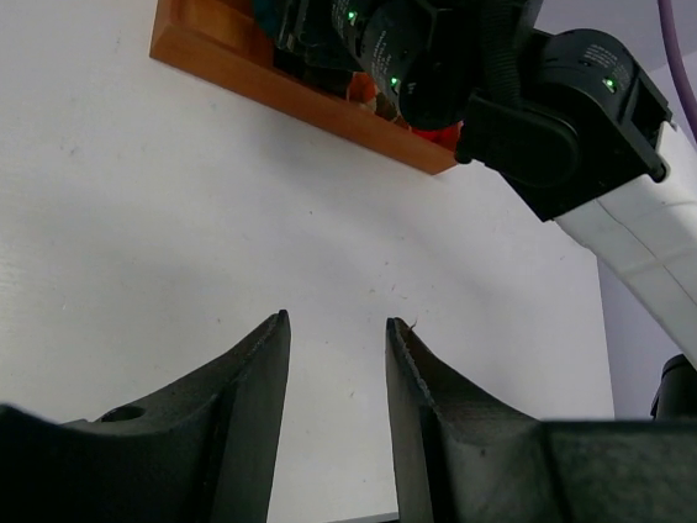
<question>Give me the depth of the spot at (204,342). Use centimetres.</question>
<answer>38.2 centimetres</answer>
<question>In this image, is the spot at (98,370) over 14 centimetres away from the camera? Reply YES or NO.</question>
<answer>YES</answer>
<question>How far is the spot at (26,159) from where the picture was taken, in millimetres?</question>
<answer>333 millimetres</answer>
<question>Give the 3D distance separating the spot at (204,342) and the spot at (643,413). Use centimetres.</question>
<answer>73.4 centimetres</answer>
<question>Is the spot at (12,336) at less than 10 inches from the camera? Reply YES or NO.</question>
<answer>NO</answer>
